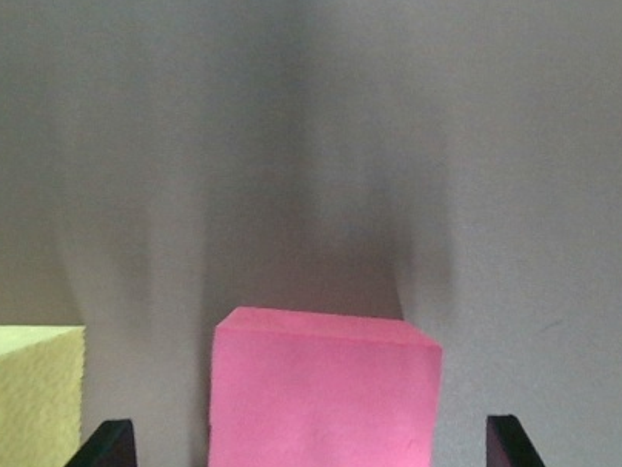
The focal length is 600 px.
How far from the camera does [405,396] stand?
0.508ft

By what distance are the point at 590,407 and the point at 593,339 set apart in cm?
2.5

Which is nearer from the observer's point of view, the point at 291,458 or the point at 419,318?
the point at 291,458

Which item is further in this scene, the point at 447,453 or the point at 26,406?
the point at 447,453

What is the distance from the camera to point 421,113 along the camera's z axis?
8.51 inches

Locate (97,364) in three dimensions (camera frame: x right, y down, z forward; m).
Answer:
(-0.074, 0.045, 0.214)

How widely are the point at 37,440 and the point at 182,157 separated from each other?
0.327 feet

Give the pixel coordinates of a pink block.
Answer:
(317, 436)

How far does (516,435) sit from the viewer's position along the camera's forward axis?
134mm

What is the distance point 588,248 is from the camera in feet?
0.707

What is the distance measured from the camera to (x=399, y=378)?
15.5cm

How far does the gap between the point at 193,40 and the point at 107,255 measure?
0.082 meters

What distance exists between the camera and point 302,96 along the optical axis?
8.50 inches

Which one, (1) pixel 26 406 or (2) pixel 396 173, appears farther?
(2) pixel 396 173

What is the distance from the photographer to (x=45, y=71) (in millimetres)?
216

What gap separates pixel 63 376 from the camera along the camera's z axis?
7.86 inches

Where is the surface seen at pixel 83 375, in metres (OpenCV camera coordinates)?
(-0.078, 0.049, 0.214)

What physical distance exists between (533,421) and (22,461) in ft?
0.546
